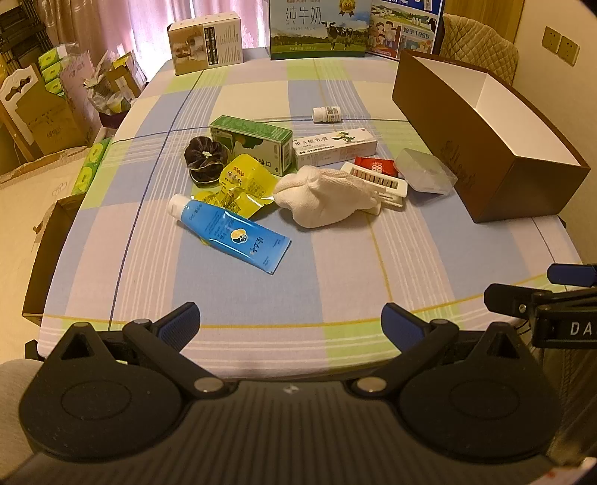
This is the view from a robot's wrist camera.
Comparing the green box at 253,141 with the blue tube at 233,232, the object at greater depth is the green box.
Along the camera's viewing axis, the white cloth at 324,197 is 27 cm out.
From the lens, the empty brown box at 485,157 is about 27 cm away.
